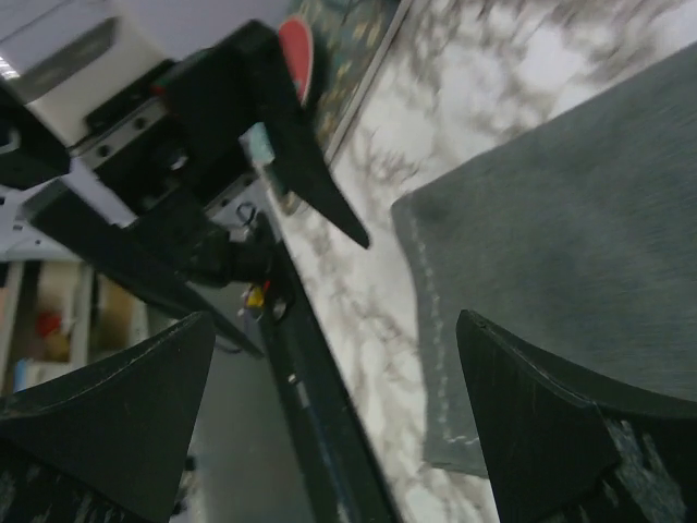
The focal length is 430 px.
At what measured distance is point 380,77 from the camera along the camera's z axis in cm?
48.6

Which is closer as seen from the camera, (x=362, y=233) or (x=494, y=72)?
(x=362, y=233)

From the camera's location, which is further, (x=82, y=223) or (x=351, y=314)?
(x=351, y=314)

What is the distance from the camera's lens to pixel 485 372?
0.392 ft

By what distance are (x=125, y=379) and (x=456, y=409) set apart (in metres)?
0.295

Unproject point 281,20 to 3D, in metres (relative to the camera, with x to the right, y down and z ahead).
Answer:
(-0.115, -0.399, 0.696)

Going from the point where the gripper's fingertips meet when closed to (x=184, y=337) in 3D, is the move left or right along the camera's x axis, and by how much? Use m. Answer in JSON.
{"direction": "left", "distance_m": 0.042}

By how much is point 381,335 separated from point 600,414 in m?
0.376

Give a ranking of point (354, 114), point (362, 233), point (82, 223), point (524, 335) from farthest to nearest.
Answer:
point (354, 114) > point (524, 335) > point (362, 233) > point (82, 223)

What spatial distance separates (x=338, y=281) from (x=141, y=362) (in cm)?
41.5

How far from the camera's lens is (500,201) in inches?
12.92

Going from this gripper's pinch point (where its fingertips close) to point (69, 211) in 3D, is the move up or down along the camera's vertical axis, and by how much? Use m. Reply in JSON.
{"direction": "up", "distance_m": 0.041}

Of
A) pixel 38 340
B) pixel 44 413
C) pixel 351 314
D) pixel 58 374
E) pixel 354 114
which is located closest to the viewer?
pixel 44 413

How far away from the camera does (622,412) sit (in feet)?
0.198

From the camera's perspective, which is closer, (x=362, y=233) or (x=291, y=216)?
(x=362, y=233)

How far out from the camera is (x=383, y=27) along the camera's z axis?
48.0cm

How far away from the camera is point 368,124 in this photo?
494 millimetres

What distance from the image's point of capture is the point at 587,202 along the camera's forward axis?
0.916ft

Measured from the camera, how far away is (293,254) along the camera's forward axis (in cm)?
61.3

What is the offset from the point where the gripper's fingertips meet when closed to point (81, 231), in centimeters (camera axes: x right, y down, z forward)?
(-10.8, -3.3, 2.9)

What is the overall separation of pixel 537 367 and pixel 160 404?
90 millimetres

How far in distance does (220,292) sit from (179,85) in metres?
0.693

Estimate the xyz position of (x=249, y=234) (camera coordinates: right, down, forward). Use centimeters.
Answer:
(-17.1, -4.8, 71.8)

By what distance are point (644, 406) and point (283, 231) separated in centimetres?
60.5

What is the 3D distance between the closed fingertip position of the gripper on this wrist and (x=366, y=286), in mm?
318

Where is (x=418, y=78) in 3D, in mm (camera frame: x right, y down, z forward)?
(68, -187, 430)

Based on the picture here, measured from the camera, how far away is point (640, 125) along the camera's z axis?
25.6 cm
